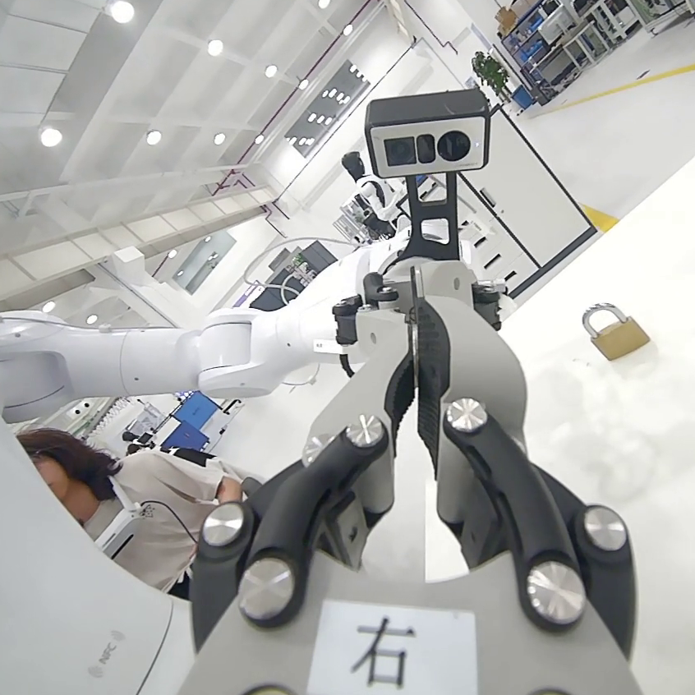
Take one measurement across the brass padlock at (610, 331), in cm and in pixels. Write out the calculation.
Actual size: about 4.0 cm
Endpoints: (595, 345), (627, 317)
Apparent size = sqrt((627 - 595)^2 + (345 - 317)^2) = 43 px
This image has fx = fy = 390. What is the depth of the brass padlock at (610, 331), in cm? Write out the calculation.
Depth = focal length * actual size / apparent size = 390 * 4.0 / 43 = 36.3 cm
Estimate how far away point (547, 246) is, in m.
1.970
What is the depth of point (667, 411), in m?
0.311
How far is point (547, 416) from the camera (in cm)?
42.1
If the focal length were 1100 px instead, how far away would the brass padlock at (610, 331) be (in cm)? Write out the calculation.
Depth = focal length * actual size / apparent size = 1100 * 4.0 / 43 = 102.3 cm
